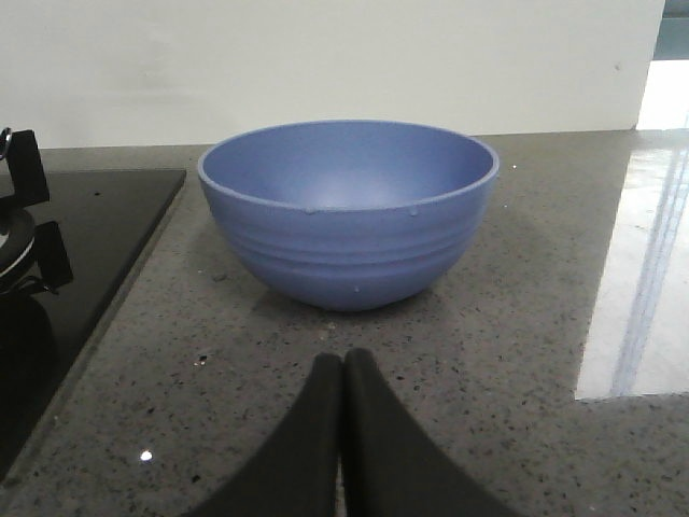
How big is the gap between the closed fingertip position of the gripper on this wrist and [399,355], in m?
0.125

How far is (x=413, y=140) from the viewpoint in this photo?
32.2 cm

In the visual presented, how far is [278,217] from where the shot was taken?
0.203 meters

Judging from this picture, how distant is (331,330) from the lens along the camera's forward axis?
25.7 cm

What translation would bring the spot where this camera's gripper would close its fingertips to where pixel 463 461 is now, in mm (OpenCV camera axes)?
(40, 44, 70)

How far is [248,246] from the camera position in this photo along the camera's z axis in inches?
8.78

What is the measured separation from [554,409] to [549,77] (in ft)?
1.517

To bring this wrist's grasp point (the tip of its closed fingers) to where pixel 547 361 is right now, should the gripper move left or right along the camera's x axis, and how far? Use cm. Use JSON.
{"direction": "right", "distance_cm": 8.8}

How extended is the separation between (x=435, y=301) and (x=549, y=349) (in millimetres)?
62

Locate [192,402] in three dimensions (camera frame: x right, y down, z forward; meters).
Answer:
(-0.063, 0.063, 0.215)

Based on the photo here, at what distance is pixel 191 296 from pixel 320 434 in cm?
22.3

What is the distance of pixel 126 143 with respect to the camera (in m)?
0.556

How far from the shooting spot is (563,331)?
25.6 centimetres

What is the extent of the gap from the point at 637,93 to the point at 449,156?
0.394 metres

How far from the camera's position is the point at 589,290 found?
28.9 centimetres

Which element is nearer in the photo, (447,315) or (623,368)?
(623,368)

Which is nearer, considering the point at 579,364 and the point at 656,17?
the point at 579,364

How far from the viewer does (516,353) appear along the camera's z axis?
0.240m

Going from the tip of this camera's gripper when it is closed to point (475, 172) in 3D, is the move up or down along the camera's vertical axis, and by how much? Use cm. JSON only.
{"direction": "up", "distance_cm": 7.0}

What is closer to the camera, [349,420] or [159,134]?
[349,420]

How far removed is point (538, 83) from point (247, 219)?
1.551 ft

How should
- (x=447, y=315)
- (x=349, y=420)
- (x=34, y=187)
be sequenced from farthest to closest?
(x=34, y=187), (x=447, y=315), (x=349, y=420)

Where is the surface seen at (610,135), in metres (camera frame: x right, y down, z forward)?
(0.279, -0.119, 0.566)

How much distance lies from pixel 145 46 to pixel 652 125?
54.8 cm

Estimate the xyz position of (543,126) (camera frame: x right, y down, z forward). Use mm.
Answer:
(219, -136, 597)

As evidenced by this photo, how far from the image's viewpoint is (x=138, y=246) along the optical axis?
1.096ft

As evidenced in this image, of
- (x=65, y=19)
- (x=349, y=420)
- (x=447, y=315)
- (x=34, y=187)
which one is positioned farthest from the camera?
(x=65, y=19)
